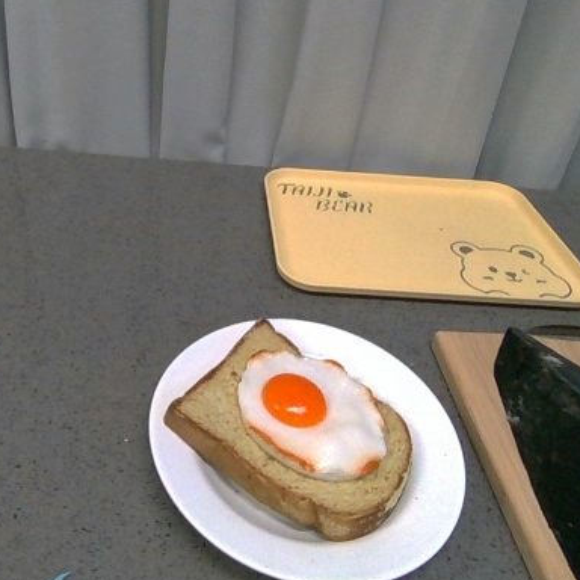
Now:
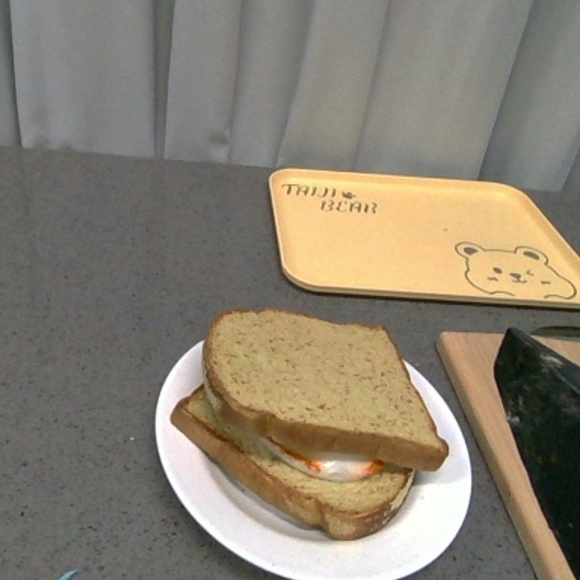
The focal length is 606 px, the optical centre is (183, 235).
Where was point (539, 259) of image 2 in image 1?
[535, 257]
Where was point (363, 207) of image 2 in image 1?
[358, 206]
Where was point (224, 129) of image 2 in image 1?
[219, 128]
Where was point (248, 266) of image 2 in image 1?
[243, 266]
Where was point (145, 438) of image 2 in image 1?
[139, 439]
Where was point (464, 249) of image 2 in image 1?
[459, 248]
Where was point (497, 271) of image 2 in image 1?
[493, 270]
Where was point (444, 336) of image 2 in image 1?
[439, 335]
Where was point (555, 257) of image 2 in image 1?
[550, 256]
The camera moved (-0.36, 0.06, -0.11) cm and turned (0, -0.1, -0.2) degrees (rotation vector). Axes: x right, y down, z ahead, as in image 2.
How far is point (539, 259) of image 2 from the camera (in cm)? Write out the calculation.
Same point in image 1: (535, 257)
Lens distortion: small
With the camera's turn undone = (535, 257) rotated by (0, 0.1, 0.2) degrees = (536, 258)
Shift in x = 536 - 539 = -3 px, too small to triangulate
Depth by eye ≈ 61.7 cm
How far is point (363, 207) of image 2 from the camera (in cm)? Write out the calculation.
Same point in image 1: (358, 206)
Lens distortion: small
With the camera's turn undone = (358, 206) rotated by (0, 0.1, 0.2) degrees = (359, 207)
Shift in x = 359 - 363 = -4 px, too small to triangulate
Depth by eye ≈ 68.4 cm
